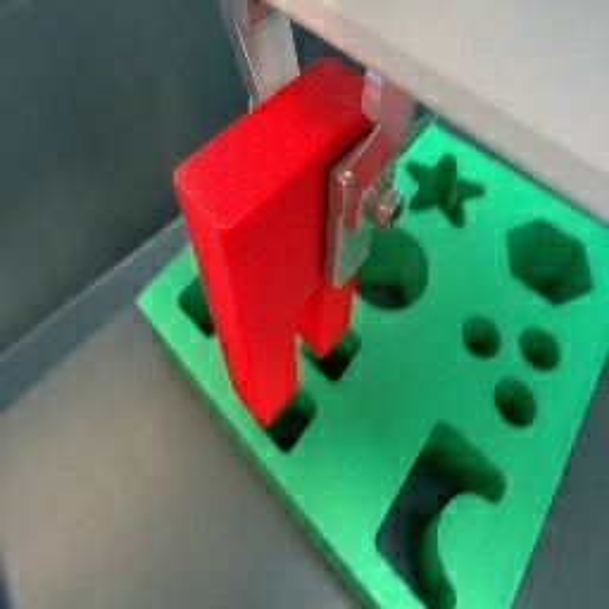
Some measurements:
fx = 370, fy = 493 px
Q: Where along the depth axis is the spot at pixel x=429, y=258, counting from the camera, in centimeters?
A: 23.7 cm
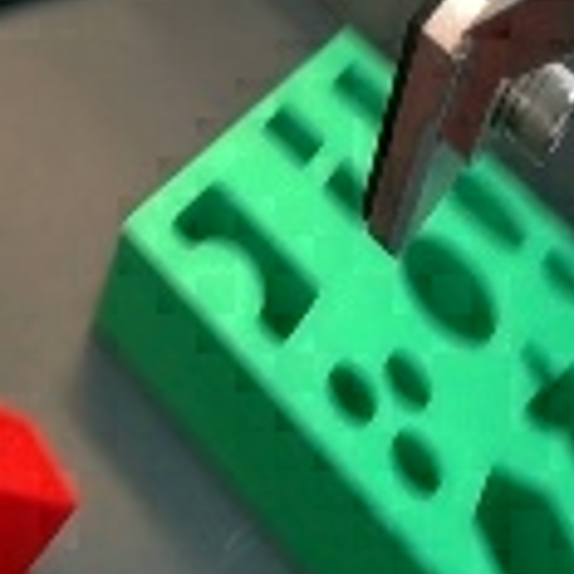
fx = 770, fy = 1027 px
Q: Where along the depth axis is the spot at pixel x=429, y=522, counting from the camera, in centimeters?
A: 31.0 cm
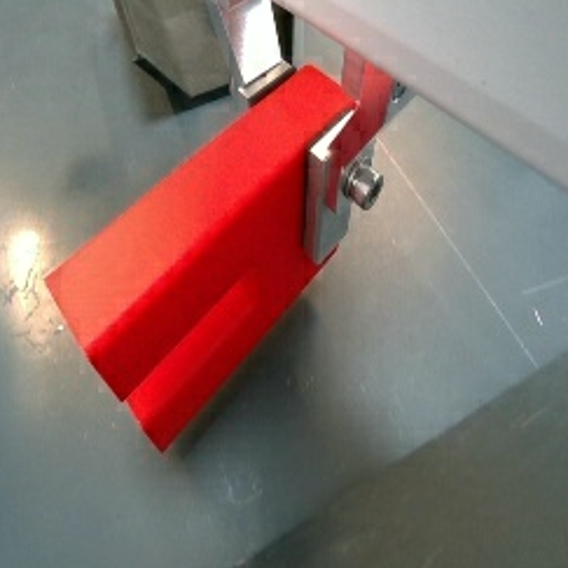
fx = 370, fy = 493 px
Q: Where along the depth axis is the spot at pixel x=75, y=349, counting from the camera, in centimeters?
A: 17.1 cm
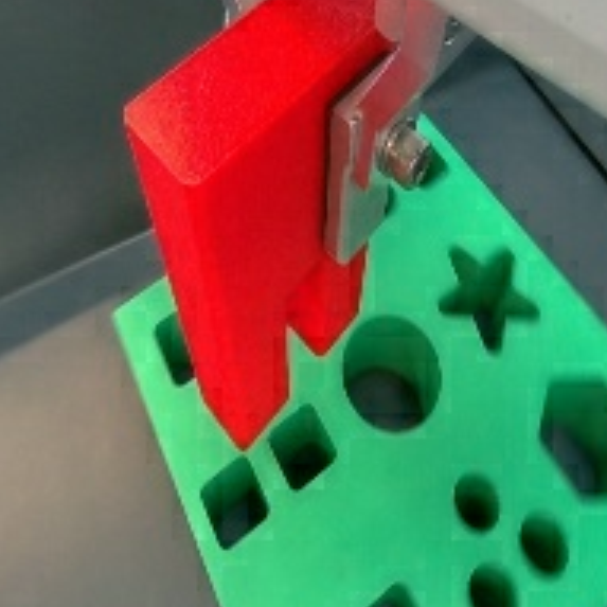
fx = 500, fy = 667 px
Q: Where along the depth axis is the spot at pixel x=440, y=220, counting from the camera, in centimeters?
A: 30.8 cm
